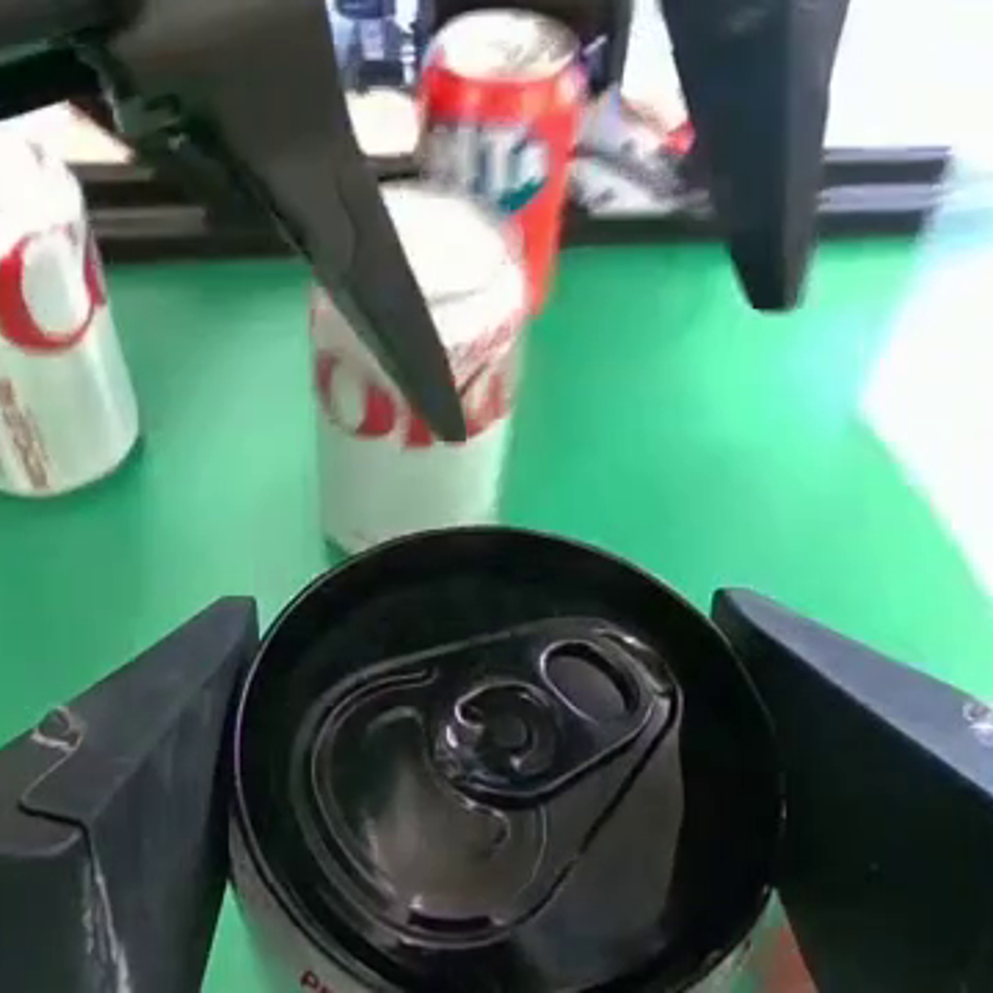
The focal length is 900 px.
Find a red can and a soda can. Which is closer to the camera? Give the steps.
Red can: pixel (506, 86), depth ≈ 35.5 cm
Soda can: pixel (506, 768), depth ≈ 9.1 cm
Comparison: 9.1 < 35.5
Answer: soda can
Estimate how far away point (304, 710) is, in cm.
9.6
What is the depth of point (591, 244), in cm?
49.4
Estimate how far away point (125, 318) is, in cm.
43.8
